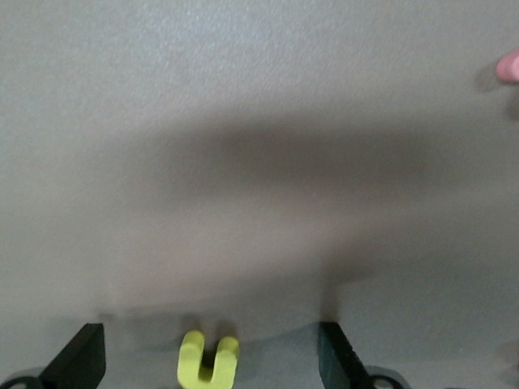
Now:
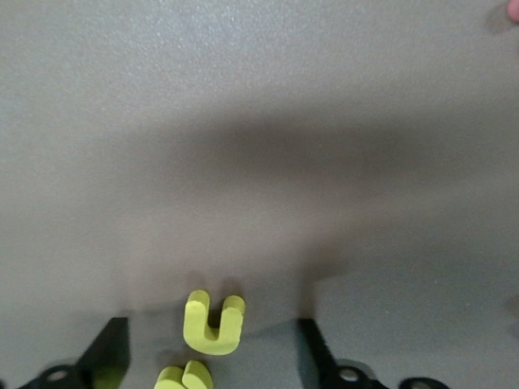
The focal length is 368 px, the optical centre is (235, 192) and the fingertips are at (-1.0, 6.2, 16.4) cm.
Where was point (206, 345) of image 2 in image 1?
[200, 387]
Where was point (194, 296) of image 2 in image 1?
[188, 338]
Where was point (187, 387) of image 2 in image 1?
out of view
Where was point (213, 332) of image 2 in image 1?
[207, 374]
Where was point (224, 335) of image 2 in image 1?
[218, 378]
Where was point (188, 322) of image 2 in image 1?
[183, 363]
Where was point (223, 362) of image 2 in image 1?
out of view
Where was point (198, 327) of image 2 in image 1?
[192, 368]
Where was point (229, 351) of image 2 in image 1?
out of view
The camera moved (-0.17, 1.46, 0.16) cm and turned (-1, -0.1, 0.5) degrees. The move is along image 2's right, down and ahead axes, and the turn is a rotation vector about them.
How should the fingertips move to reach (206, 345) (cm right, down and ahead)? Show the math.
Match in image 1: (200, 387)
Lens distortion: small
With the camera's turn undone = (200, 387) rotated by (1, 0.1, -0.5) degrees = (203, 379)
Disparity in y = 379 - 345 = 34 px
Pixels from centre = 379 - 192 = 187 px
Depth = (focal length * move down - pixels from centre * move ahead) / disparity = (368 * 1.46 - 187 * 0.16) / 34 = (537.28 - 29.92) / 34 = 507.36 / 34 = 14.9 cm
Right of the camera = (x - centre x) * depth / focal length = (206 - 235) * 14.9 / 368 = -1.2 cm
Down from the camera = (y - centre y) * depth / focal length = (345 - 192) * 14.9 / 368 = 6.2 cm
Offset = (right, down, depth) - fingertips = (-1.2, 6.2, 14.9) - (-1.0, 6.2, 16.4) = (-0.2, 0.0, -1.5) cm
Between the fingers? yes
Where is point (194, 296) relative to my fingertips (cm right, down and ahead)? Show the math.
Match in image 1: (188, 338)
Lens distortion: small
With the camera's turn undone = (188, 338) rotated by (1, 0.1, -0.5) degrees = (190, 331)
Disparity in y = 331 - 296 = 35 px
Pixels from centre = 331 - 192 = 139 px
Depth = (focal length * move down - pixels from centre * move ahead) / disparity = (368 * 1.46 - 139 * 0.16) / 35 = (537.28 - 22.24) / 35 = 515.04 / 35 = 14.7 cm
Right of the camera = (x - centre x) * depth / focal length = (194 - 235) * 14.7 / 368 = -1.6 cm
Down from the camera = (y - centre y) * depth / focal length = (296 - 192) * 14.7 / 368 = 4.2 cm
Offset = (right, down, depth) - fingertips = (-1.6, 4.2, 14.7) - (-1.0, 6.2, 16.4) = (-0.6, -2.0, -1.7) cm
Between the fingers? no
